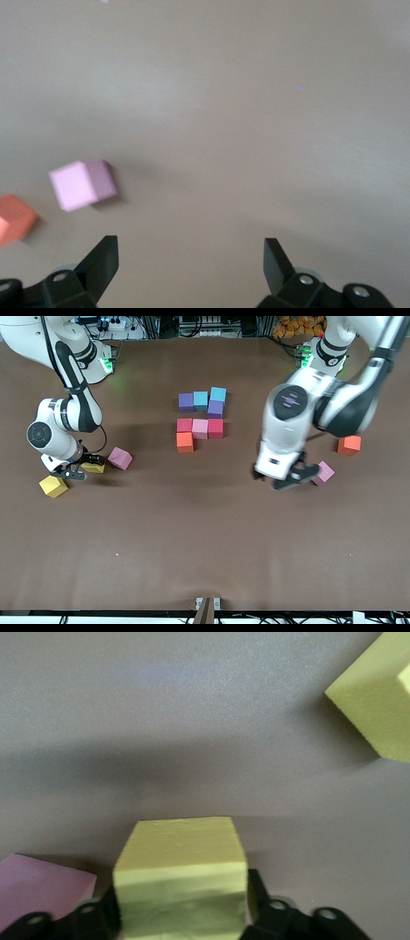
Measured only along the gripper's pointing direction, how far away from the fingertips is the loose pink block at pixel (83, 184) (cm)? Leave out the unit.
21.4
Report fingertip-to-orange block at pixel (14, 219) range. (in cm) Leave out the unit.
40.7
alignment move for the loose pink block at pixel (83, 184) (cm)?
left by 17.9, up by 0.0
